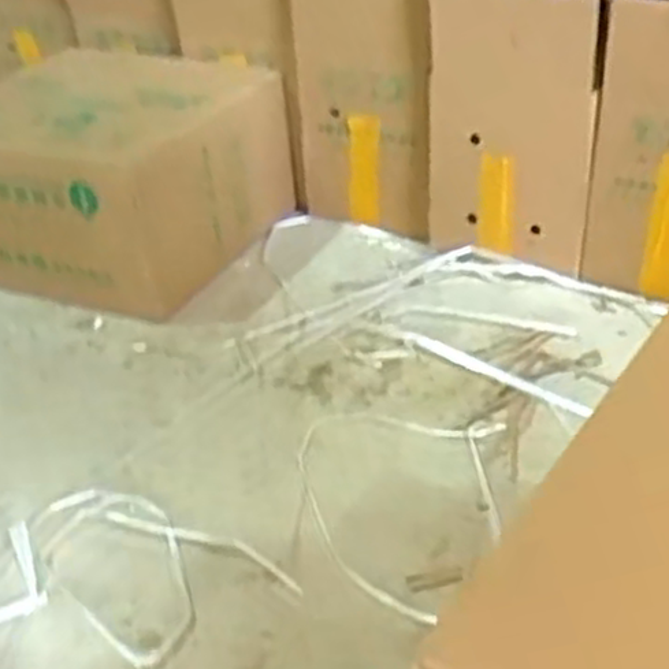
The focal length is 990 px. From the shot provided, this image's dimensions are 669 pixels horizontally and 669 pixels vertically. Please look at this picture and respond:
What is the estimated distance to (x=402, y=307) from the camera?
1176 millimetres

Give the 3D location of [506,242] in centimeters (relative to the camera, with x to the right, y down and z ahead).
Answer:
(21.4, -11.3, 123.1)

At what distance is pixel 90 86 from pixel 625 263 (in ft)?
2.231

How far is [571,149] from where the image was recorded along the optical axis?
1149 mm

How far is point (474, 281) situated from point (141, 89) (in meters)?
0.466

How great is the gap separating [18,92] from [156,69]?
180 mm

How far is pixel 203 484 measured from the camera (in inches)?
35.58

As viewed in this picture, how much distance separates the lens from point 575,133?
1137mm

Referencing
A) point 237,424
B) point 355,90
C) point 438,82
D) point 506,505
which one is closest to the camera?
point 506,505

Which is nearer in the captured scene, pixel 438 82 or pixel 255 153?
pixel 438 82

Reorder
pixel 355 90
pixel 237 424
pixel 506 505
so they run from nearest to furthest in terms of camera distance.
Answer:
1. pixel 506 505
2. pixel 237 424
3. pixel 355 90

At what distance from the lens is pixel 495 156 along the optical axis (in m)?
1.175

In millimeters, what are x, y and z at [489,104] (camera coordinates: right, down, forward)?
(173, -256, 1119)

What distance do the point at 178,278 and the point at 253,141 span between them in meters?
0.194

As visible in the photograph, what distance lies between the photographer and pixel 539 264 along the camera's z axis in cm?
122.6

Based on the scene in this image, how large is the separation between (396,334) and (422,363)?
59 millimetres

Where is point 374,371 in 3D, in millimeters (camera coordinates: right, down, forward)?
(43, 40, 1067)

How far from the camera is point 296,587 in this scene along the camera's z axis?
79.3 cm

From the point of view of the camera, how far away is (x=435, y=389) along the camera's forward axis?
1.042 m

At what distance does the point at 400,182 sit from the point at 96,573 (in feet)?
2.405

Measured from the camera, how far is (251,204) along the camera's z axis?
4.236ft

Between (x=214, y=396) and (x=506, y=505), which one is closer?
(x=506, y=505)

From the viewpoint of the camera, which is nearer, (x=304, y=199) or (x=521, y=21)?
(x=521, y=21)
